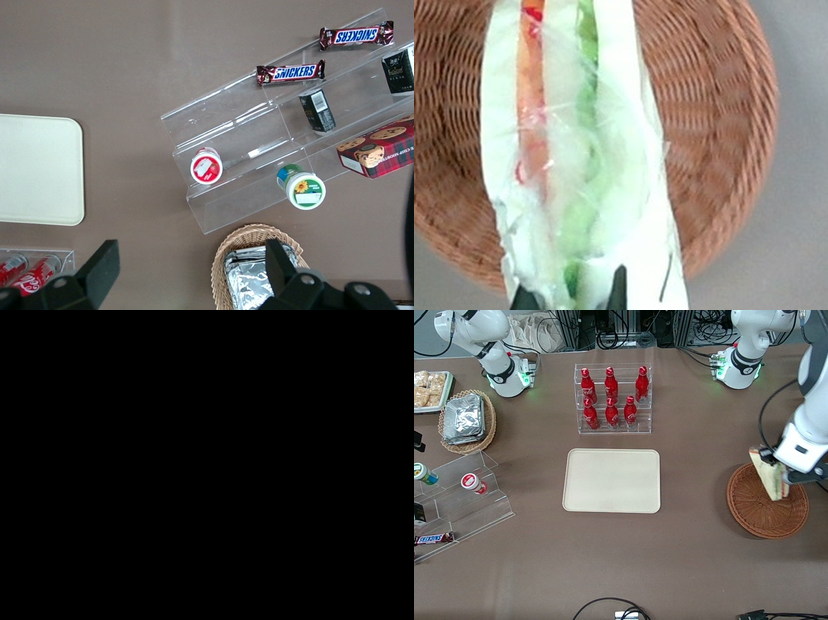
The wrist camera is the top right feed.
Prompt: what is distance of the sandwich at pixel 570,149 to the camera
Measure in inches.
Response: Its depth is about 6.0 in.

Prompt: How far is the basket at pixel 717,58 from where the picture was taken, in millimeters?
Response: 422 mm from the camera.

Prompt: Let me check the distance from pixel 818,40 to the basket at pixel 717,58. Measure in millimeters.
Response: About 79 mm apart.

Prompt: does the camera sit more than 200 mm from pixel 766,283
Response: yep

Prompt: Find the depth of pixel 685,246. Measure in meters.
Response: Roughly 0.423 m from the viewpoint.

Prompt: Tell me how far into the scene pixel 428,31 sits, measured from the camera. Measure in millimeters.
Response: Around 437 mm.

